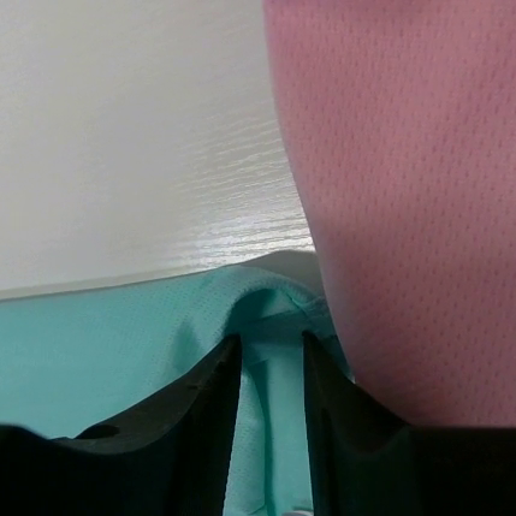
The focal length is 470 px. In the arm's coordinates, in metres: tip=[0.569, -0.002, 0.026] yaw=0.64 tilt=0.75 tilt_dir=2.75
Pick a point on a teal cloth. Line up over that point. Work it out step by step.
Teal cloth: pixel (53, 363)
Where the gripper would land: (277, 341)
Error right in the picture ≈ -0.110 m
Error up in the picture ≈ -0.029 m
Picture right, in the arm's axes = (cos(yaw), sin(yaw)) = (cos(0.64), sin(0.64)) = (0.802, 0.597)
Picture up, in the arm's axes = (-sin(yaw), cos(yaw)) = (-0.597, 0.802)
Move = error right × picture right + error up × picture up = -0.110 × (0.802, 0.597) + (-0.029) × (-0.597, 0.802) = (-0.071, -0.089) m
Goal = tip + move = (0.569, -0.002) + (-0.071, -0.089) = (0.498, -0.091) m
Distance to move = √((-0.071)² + (-0.089)²) = 0.114 m
Lined up to begin with (within 0.02 m)? 0.114 ≥ 0.02, so no
